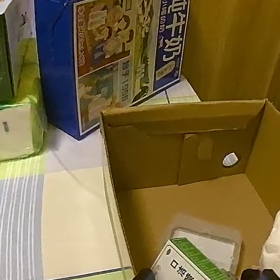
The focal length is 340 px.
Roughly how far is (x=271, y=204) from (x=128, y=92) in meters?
0.310

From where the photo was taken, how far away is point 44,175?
1.567 ft

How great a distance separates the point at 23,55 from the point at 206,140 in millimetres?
348

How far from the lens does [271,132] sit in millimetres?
404

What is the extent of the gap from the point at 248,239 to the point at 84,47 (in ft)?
1.121

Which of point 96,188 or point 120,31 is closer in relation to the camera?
point 96,188

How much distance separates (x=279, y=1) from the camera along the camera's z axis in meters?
0.691

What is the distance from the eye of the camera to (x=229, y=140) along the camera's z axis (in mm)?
435

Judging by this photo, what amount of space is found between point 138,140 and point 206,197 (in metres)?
0.129

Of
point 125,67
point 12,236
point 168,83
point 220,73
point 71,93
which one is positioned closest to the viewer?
point 12,236

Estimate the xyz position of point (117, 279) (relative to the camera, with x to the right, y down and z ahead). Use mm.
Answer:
(-29, 152, 350)

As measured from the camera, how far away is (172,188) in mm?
457

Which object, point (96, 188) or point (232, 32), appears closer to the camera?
point (96, 188)

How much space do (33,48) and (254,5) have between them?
1.553ft

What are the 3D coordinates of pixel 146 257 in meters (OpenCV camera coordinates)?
(0.005, 0.134, 0.369)

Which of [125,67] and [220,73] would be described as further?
[220,73]

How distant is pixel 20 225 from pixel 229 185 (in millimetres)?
292

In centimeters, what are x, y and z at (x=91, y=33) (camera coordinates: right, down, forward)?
(-7.3, -15.2, 46.0)

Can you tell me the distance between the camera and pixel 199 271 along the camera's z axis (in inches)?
11.28

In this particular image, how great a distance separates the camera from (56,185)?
0.462m

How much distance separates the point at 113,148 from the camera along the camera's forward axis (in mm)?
402

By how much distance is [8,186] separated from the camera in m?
0.457

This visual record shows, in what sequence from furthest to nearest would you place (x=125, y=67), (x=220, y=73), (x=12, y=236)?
(x=220, y=73), (x=125, y=67), (x=12, y=236)
